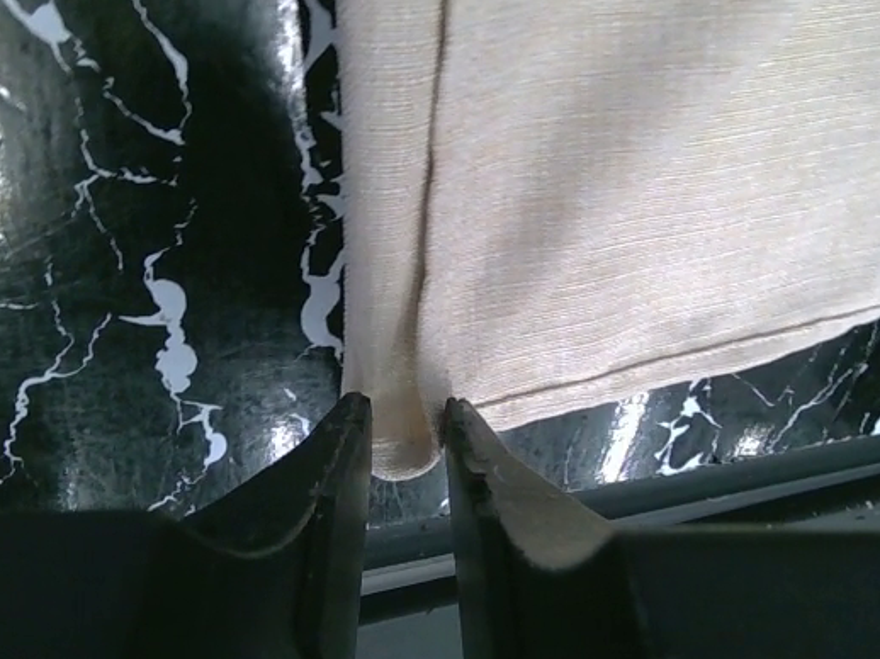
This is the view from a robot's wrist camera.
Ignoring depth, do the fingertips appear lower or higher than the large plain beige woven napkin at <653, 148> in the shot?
Lower

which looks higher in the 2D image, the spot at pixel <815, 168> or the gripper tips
The spot at pixel <815, 168>

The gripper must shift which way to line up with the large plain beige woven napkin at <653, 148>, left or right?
Right

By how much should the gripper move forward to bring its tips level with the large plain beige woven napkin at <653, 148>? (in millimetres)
52 millimetres

